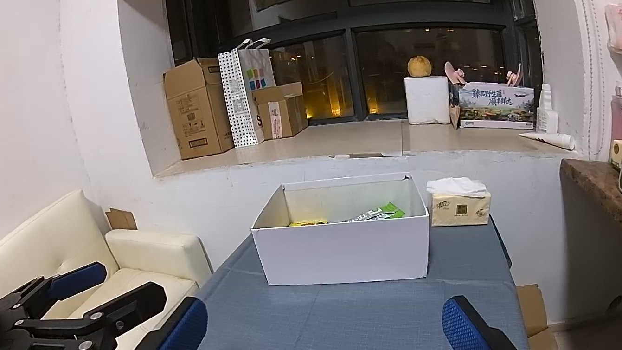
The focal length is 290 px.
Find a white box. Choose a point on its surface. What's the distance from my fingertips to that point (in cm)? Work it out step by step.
Where the fingertips would meet: at (324, 296), depth ≈ 12.9 cm
White box: at (390, 249), depth ≈ 44.3 cm
Forward = object depth - fingertip depth = 44.3 - 12.9 = 31.4 cm
Right of the fingertips ≈ 10.8 cm
Down from the fingertips ≈ 1.4 cm
Distance = sqrt(forward^2 + right^2 + down^2) = sqrt(31.4^2 + 10.8^2 + 1.4^2) = 33.2 cm
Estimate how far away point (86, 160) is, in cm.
106.2
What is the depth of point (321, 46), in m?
1.120
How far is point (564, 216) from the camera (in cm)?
62.7
